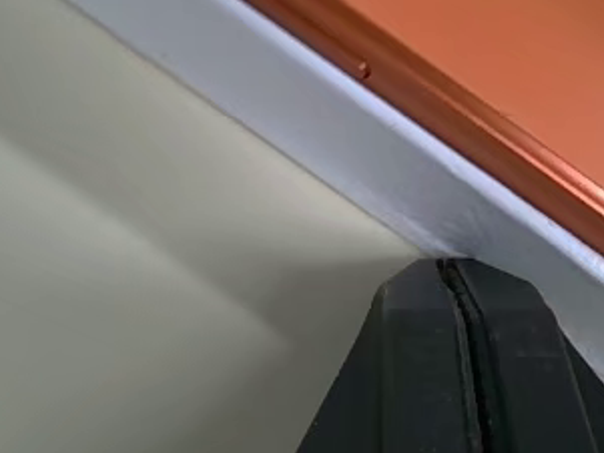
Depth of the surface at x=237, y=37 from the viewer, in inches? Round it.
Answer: That's 4 in.
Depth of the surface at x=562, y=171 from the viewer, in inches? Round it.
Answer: That's 3 in.
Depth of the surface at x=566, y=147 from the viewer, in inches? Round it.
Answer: That's 3 in.
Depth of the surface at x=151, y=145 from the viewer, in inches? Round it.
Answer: That's 4 in.
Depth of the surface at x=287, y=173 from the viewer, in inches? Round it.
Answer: That's 4 in.
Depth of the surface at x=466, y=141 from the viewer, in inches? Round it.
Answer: That's 3 in.
